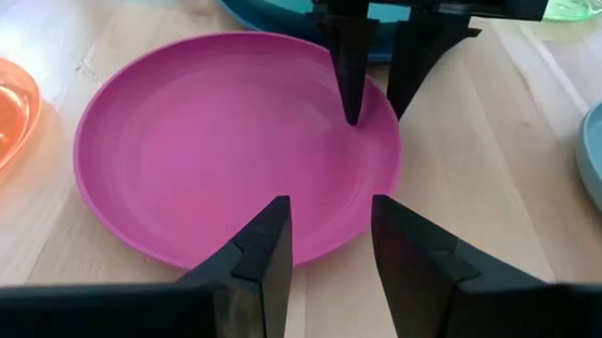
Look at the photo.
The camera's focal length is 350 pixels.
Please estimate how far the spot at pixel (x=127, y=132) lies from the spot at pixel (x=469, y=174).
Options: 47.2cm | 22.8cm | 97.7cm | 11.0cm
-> 22.8cm
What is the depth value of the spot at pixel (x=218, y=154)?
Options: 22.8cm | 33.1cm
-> 22.8cm
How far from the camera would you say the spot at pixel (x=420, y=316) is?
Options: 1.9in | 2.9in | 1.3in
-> 2.9in
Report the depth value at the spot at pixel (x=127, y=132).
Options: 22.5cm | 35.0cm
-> 22.5cm
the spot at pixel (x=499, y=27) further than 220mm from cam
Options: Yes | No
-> Yes
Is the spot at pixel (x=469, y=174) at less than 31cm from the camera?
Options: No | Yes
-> Yes
